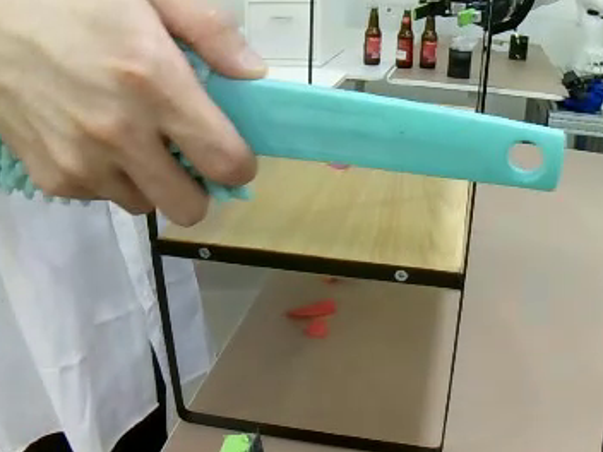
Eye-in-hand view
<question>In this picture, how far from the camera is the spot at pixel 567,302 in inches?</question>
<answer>approx. 24.1 in</answer>
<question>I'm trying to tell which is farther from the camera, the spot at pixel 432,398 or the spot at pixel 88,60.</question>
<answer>the spot at pixel 432,398</answer>
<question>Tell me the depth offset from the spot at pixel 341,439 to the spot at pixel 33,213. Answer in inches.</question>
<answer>approx. 2.8 in</answer>
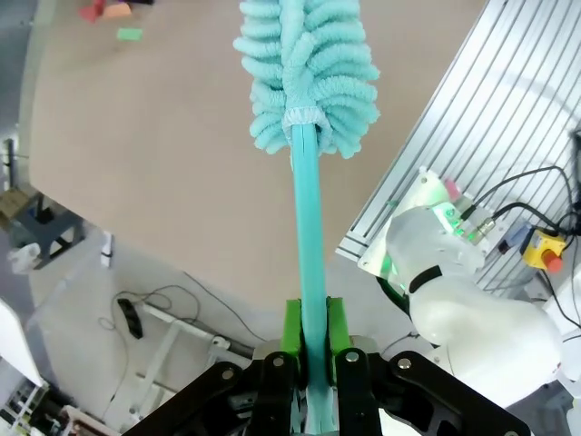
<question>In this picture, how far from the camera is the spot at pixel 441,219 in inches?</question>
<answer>approx. 21.5 in</answer>
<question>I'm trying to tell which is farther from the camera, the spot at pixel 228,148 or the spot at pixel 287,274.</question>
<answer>the spot at pixel 287,274</answer>
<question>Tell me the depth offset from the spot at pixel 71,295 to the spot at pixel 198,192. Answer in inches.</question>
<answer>approx. -61.5 in</answer>
